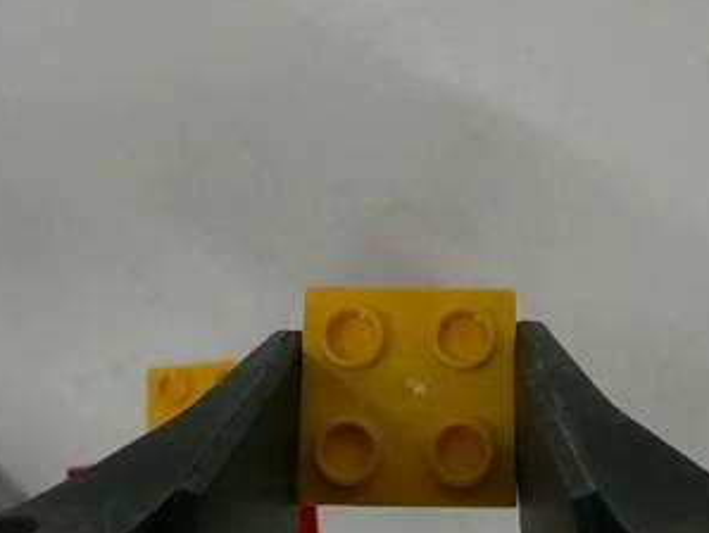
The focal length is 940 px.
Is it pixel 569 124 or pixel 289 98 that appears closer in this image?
pixel 569 124

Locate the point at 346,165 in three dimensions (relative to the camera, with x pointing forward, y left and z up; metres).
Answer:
(0.461, 0.003, 0.050)

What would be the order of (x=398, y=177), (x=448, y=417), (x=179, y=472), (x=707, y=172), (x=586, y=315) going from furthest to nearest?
1. (x=398, y=177)
2. (x=586, y=315)
3. (x=707, y=172)
4. (x=448, y=417)
5. (x=179, y=472)

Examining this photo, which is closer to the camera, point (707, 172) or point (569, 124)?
point (707, 172)

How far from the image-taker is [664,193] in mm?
363

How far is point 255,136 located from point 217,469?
16.48 inches

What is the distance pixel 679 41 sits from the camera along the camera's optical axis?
0.36 meters

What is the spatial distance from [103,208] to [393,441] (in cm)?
47.0

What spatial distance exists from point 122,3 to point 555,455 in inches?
20.78

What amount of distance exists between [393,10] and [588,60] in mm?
106

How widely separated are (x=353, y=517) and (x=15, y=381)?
279mm

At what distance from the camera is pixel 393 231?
0.44 m

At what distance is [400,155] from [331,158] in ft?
0.14

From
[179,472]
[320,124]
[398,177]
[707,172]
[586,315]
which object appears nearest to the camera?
[179,472]

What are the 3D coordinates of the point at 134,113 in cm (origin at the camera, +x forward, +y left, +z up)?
(55.8, 12.7, 9.0)

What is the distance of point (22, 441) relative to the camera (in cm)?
62.4

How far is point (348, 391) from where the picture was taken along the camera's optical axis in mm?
138

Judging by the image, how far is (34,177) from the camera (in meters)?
0.62

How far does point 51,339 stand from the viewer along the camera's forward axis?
1.986 ft

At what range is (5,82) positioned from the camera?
63.8 cm

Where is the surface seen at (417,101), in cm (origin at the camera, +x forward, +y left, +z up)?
(43.5, -3.0, 7.7)

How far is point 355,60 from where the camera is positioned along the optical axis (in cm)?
45.8

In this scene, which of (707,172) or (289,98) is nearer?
(707,172)
